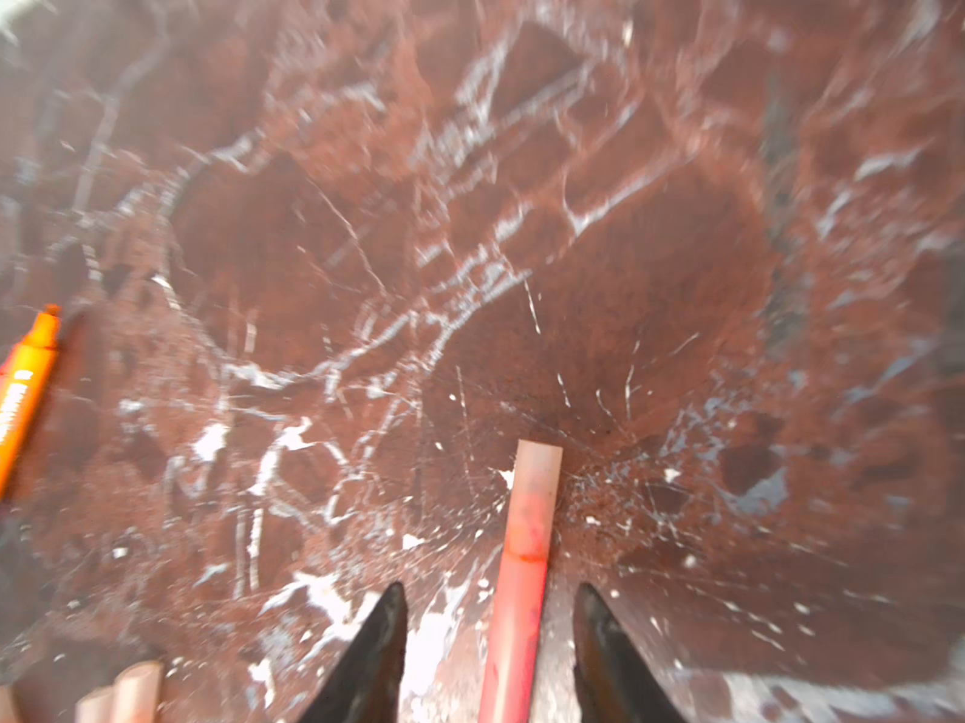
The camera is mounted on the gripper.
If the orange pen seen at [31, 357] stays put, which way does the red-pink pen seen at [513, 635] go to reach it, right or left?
Left
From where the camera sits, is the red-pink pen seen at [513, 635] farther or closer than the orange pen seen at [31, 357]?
Closer
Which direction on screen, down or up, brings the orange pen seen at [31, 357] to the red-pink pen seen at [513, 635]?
Down
